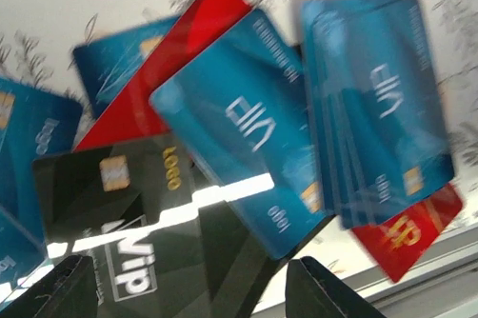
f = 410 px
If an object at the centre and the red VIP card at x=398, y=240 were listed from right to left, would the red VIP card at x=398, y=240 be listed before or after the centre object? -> before
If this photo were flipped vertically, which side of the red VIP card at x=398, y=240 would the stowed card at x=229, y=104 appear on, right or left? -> left
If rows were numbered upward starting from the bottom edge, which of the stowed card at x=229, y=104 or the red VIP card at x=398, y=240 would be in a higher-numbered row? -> the stowed card
